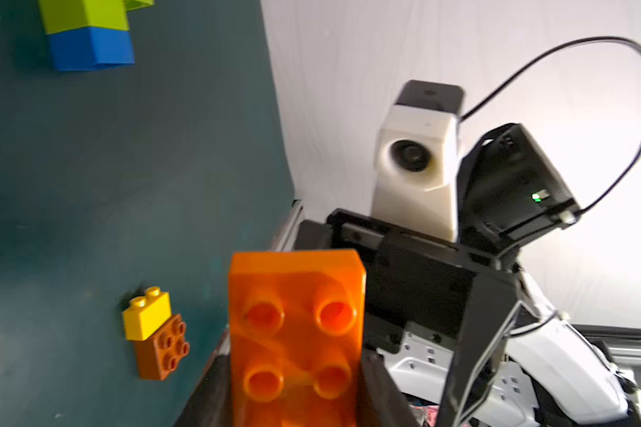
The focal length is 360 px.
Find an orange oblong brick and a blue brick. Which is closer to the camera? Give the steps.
Orange oblong brick: at (295, 295), depth ~ 8.2 cm
Blue brick: at (87, 48), depth ~ 19.3 cm
Comparison: 8.2 < 19.3
Closer: orange oblong brick
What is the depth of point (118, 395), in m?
0.237
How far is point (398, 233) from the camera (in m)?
0.221
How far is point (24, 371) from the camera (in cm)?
17.7
